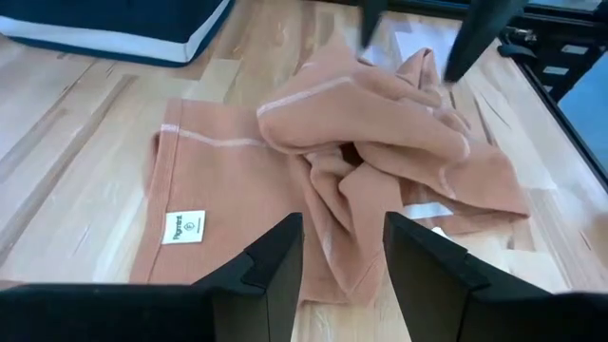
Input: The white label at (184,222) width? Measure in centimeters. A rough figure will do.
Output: 3 centimeters
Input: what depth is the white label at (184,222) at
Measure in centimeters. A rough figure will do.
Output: 25 centimeters
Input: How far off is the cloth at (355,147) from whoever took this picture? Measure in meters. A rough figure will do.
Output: 0.26 meters
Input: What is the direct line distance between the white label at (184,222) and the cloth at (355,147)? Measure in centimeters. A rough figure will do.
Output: 16 centimeters
